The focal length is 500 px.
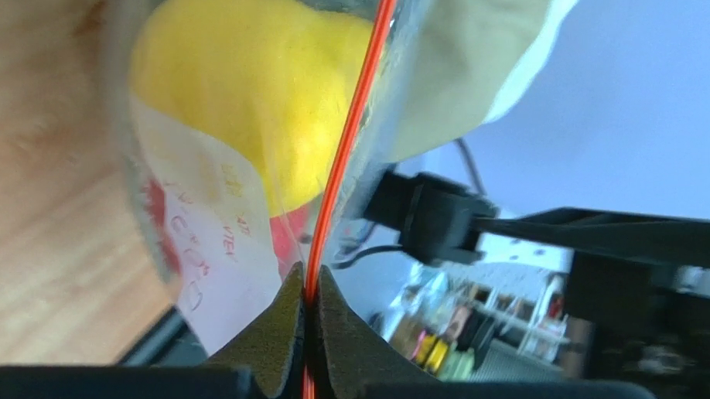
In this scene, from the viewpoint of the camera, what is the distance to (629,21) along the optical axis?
2.072 feet

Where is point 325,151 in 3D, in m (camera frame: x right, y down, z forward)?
(-0.010, -0.016, 0.166)

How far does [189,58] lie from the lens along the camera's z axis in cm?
17.1

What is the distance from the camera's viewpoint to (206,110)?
170 mm

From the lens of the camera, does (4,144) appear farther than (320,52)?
Yes

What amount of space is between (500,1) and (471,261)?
261mm

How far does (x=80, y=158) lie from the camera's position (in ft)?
0.797

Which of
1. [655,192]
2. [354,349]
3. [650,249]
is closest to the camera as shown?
[354,349]

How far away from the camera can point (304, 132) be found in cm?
16.4

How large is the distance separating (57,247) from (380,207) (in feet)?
1.186

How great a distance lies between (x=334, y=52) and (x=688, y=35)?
0.614m

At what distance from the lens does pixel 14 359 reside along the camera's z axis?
0.243 metres

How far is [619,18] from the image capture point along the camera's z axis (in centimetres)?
63.5

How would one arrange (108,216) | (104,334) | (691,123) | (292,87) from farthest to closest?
(691,123)
(104,334)
(108,216)
(292,87)

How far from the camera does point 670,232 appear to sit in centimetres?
24.1

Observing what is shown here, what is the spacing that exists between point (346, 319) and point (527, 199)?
2.568 ft

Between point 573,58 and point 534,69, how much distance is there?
24.5cm

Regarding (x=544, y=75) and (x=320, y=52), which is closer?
(x=320, y=52)

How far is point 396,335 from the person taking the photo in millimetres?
1080

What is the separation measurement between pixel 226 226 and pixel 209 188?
1.5 centimetres

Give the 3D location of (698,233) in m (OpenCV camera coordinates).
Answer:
(0.153, 0.016, 0.236)

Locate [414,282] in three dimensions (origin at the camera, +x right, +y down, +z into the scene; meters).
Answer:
(0.122, 0.175, 1.070)

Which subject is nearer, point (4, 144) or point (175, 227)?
point (175, 227)
